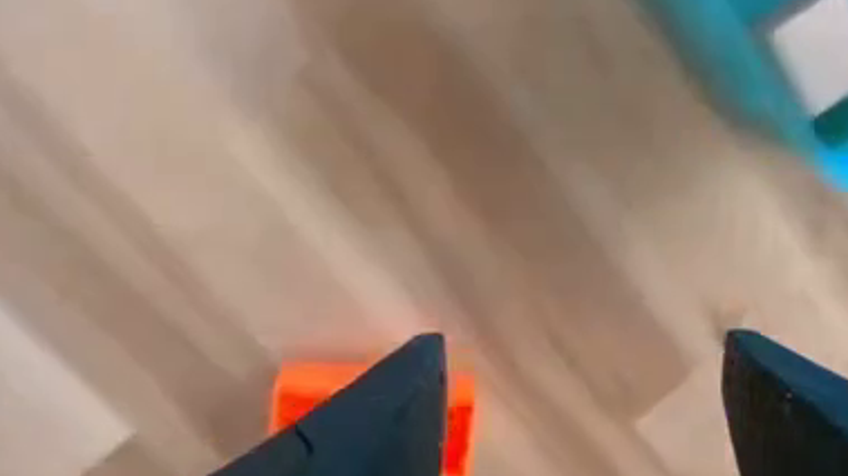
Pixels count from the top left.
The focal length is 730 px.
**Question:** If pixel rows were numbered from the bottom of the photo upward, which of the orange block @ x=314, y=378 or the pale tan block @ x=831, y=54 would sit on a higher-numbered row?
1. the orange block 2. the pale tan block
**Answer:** 2.

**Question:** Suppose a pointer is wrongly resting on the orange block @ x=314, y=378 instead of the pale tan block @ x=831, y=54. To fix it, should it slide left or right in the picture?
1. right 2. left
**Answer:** 1.

